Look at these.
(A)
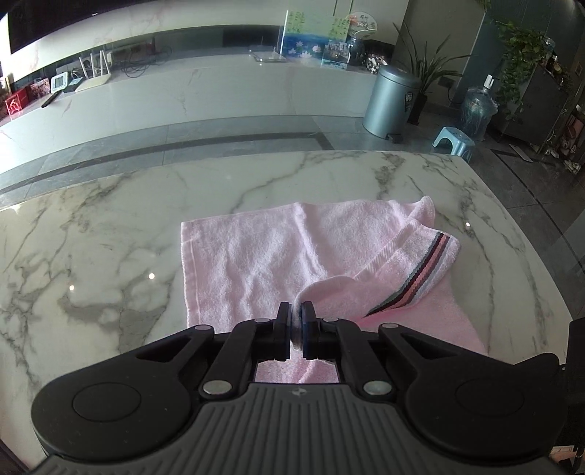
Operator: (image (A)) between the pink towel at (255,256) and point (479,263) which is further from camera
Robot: Point (479,263)
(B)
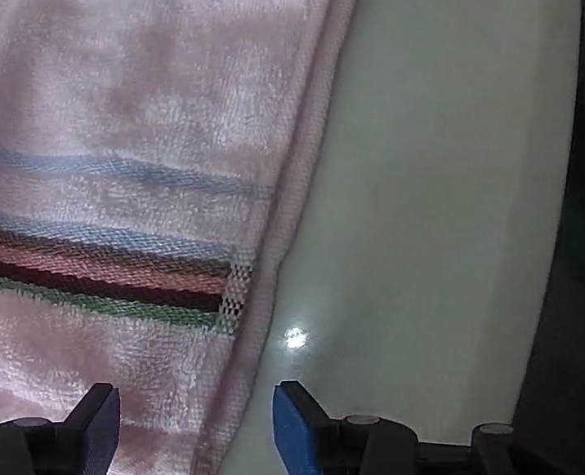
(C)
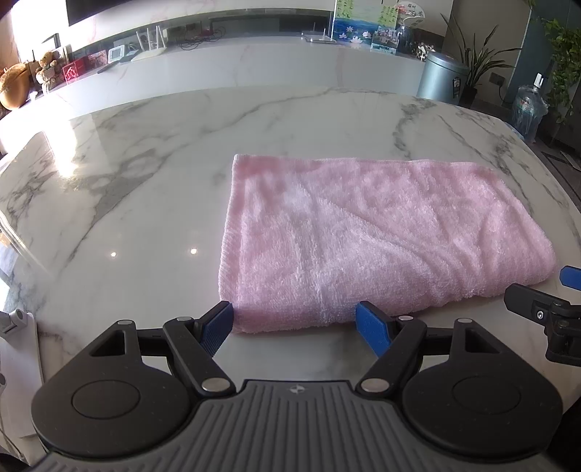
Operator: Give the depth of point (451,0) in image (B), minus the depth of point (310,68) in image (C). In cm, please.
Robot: -94.0 centimeters
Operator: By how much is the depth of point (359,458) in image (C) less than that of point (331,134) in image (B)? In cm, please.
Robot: 15.8 centimeters
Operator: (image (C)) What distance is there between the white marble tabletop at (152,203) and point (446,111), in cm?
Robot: 57.3 centimeters
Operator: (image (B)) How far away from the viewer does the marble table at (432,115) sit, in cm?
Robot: 19.6 centimeters
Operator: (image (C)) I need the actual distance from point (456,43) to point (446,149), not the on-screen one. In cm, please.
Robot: 184.4 centimeters
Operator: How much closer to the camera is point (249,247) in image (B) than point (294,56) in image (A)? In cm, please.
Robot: 109.8 centimeters
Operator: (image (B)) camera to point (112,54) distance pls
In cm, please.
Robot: 20.6 centimeters
